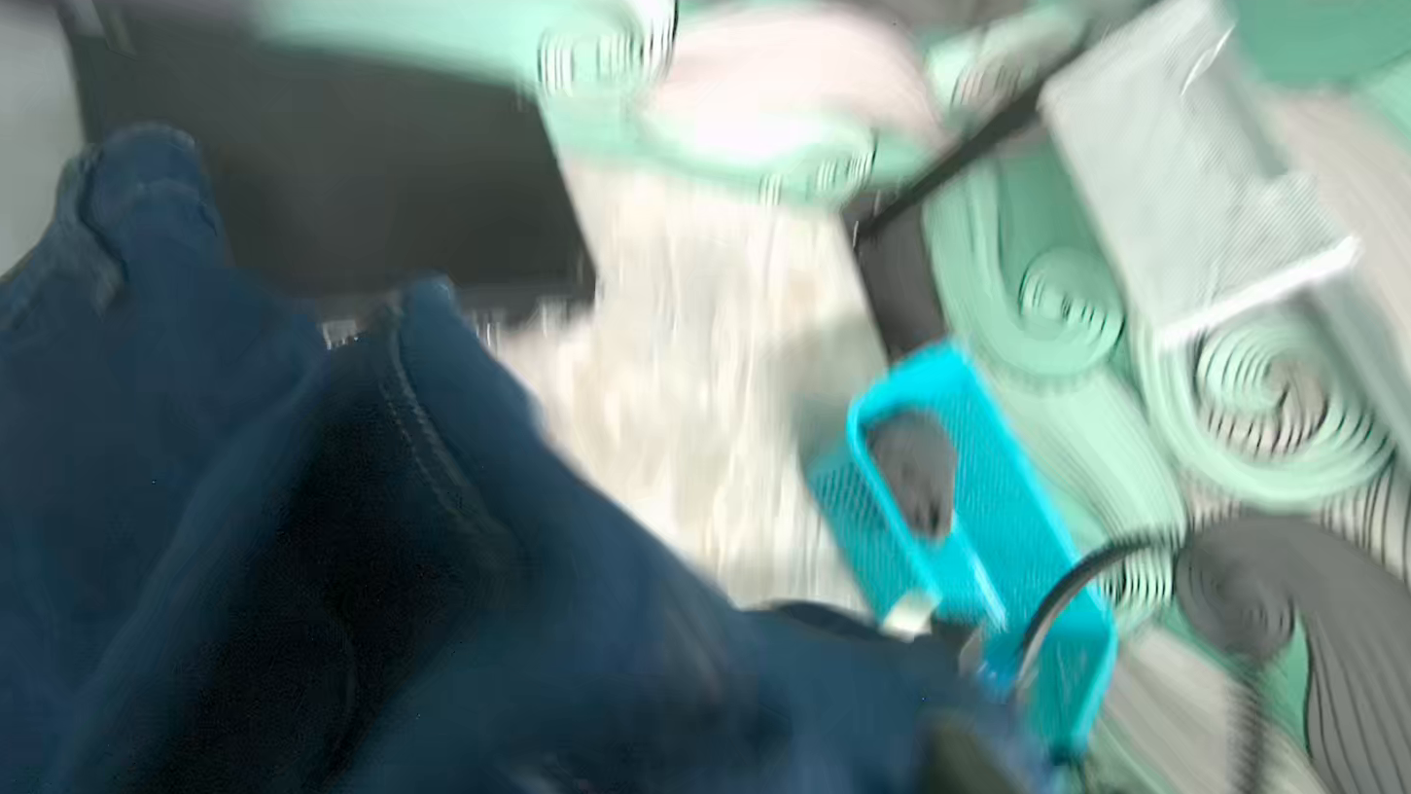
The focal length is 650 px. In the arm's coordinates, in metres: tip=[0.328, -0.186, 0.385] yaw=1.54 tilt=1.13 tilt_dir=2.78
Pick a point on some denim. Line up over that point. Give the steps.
Denim: pixel (412, 703)
Spot straight below the gripper: (330, 778)
Gap right in the picture ≈ -0.042 m (measured in the arm's xy plane; from this camera angle, the point appears right of the landing spot)
Gap up in the picture ≈ 0.001 m
Picture right, in the arm's axes = (cos(yaw), sin(yaw)) = (cos(1.54), sin(1.54)) = (0.031, 1.000)
Picture up, in the arm's axes = (-sin(yaw), cos(yaw)) = (-1.000, 0.031)
Move = gap right × picture right + gap up × picture up = -0.042 × (0.031, 1.000) + 0.001 × (-1.000, 0.031) = (-0.002, -0.042) m
Target = tip + move = (0.328, -0.186) + (-0.002, -0.042) = (0.326, -0.228) m
Distance to move = √((-0.002)² + (-0.042)²) = 0.042 m
Lined up to begin with (within 0.02 m)? 0.042 ≥ 0.02, so no
